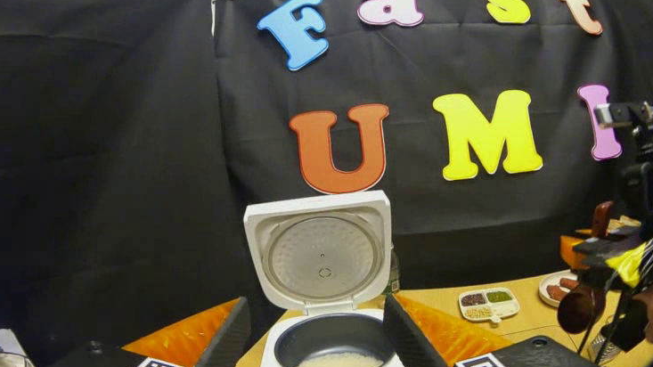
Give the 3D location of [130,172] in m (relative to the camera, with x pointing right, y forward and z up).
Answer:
(-0.518, 0.623, 0.029)

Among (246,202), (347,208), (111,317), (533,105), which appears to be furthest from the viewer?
(246,202)

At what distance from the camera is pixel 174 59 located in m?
0.725

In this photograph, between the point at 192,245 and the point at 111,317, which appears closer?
the point at 111,317

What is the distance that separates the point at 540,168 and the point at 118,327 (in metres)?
1.312

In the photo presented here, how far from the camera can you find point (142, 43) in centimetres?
61.0

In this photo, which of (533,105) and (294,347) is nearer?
(294,347)

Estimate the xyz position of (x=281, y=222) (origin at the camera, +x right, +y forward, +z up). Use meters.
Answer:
(-0.068, 0.419, -0.066)

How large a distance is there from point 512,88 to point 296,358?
974 millimetres

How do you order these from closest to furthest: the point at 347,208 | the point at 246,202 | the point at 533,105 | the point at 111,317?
the point at 347,208 → the point at 111,317 → the point at 533,105 → the point at 246,202

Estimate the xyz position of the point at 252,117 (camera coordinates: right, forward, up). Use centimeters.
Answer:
(-24.7, 90.4, 25.1)

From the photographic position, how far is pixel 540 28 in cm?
63.3

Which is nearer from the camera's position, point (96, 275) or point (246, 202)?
point (96, 275)

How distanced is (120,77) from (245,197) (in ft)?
1.971

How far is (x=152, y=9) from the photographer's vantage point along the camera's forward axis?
24.03 inches

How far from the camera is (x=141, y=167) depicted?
2.140 ft

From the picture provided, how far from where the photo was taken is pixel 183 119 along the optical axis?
0.775 m

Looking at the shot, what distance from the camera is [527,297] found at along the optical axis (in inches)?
20.37

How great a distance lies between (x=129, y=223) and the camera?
61.3 cm

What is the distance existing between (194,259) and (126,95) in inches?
22.76

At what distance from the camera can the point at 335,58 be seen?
33.45 inches

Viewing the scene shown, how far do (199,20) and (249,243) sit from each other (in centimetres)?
93.0

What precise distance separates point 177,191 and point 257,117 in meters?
0.379
